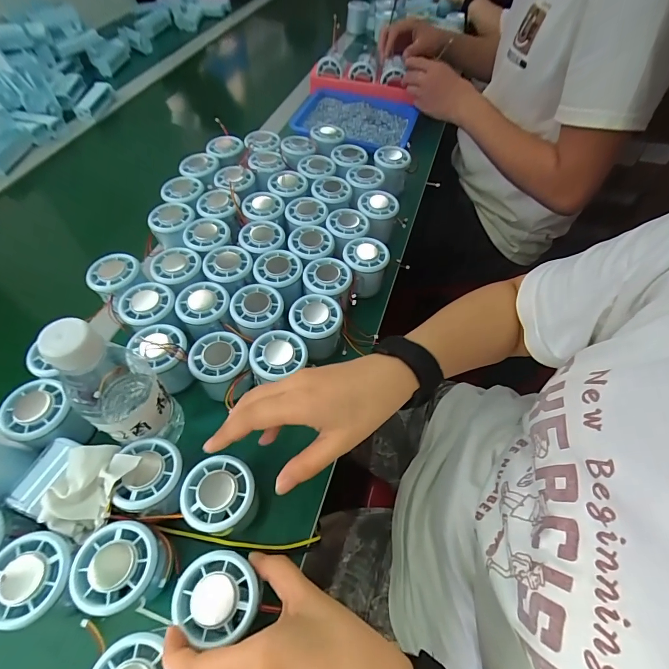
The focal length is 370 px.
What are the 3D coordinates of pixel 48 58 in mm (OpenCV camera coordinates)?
(-601, -580, 776)

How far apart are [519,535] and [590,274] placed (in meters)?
0.219

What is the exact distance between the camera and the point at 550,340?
0.343 metres

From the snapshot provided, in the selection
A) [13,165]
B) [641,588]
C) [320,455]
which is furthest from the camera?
[13,165]

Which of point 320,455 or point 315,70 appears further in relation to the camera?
point 315,70

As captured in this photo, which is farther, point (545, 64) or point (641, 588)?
point (545, 64)

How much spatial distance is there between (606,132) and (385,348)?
18.21 inches

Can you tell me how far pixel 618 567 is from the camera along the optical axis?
20.8 cm

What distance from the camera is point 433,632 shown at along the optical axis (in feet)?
1.260

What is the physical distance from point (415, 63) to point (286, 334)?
2.141ft

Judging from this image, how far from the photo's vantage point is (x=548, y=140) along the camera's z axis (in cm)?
60.8

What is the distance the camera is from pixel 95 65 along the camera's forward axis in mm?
816

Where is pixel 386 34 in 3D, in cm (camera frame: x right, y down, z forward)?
(11.9, -68.3, 83.9)

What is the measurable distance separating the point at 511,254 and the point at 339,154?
430 millimetres

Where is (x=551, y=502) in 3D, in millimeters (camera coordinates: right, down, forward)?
(156, 120, 265)

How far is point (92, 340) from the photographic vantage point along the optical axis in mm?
239

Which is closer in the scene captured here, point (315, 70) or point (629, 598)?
point (629, 598)

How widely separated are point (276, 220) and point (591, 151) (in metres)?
0.442

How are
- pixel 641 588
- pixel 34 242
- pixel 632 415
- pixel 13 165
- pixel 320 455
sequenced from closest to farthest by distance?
pixel 641 588 < pixel 632 415 < pixel 320 455 < pixel 13 165 < pixel 34 242

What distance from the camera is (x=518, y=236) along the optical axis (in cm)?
75.3

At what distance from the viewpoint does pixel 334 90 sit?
0.744m

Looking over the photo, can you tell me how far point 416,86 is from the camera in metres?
0.712

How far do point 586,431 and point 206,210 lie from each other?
1.551ft
